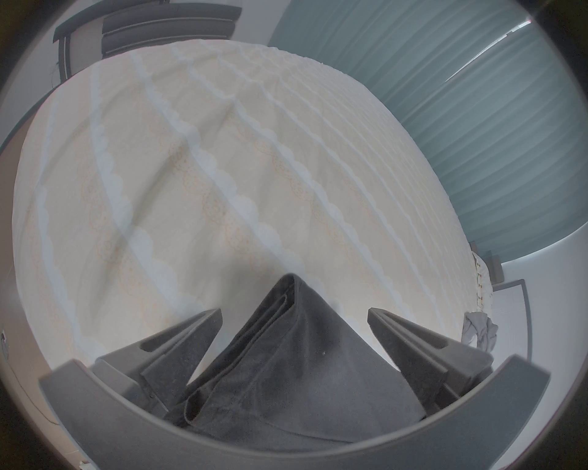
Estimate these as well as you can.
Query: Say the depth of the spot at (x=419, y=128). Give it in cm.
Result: 89.3 cm.
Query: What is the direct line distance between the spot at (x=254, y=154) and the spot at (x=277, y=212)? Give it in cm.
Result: 6.3 cm.
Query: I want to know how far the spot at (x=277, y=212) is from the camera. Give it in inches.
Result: 5.3 in.
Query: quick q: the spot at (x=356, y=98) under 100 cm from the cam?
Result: Yep.
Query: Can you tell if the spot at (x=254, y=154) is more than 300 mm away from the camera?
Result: Nope.
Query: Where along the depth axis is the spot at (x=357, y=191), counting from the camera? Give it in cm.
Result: 20.0 cm.
